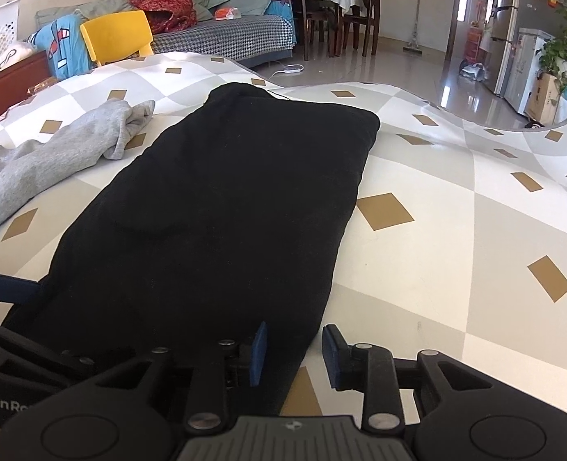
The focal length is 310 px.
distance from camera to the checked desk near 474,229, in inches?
The checked desk near 474,229 sits about 9.6 inches away.
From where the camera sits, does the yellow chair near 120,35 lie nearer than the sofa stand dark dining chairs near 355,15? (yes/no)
yes
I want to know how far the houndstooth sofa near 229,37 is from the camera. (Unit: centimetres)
It's 137.1 centimetres away.
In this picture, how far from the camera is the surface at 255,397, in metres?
0.126 metres.
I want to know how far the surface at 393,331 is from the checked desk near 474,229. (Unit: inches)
I get 5.8 inches.
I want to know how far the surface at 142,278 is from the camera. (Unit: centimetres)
That's 17.0 centimetres.
